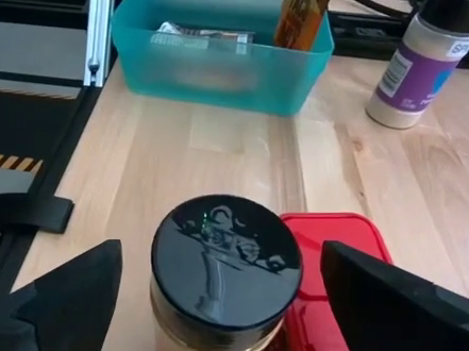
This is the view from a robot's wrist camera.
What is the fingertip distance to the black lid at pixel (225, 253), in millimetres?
The gap is 10 mm.

